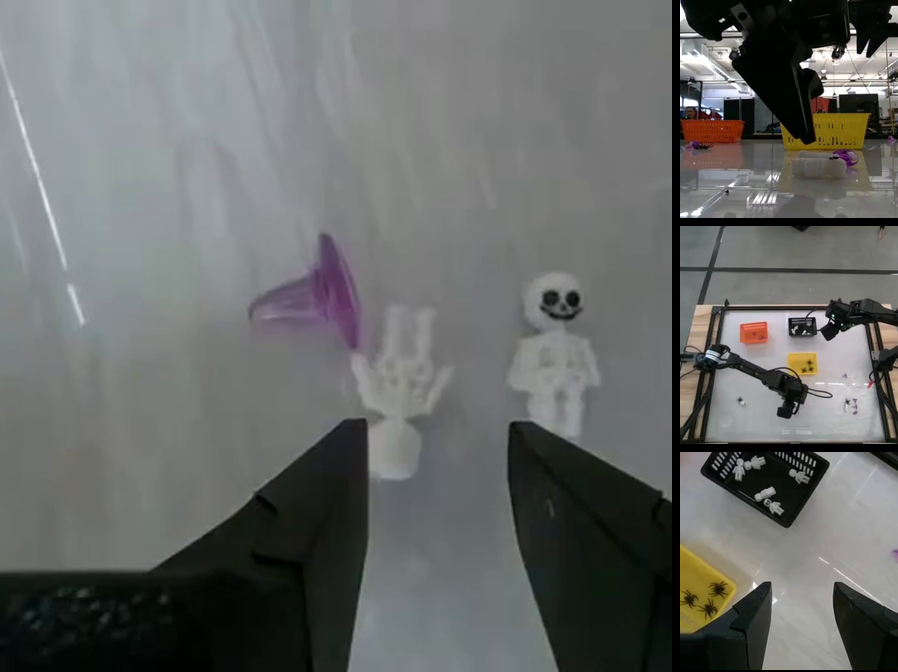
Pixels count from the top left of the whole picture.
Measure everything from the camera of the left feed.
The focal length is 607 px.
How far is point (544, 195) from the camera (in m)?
0.141
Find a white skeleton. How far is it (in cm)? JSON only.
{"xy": [555, 351], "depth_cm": 13.6}
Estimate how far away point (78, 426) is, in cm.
11.9
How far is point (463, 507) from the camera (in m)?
0.134
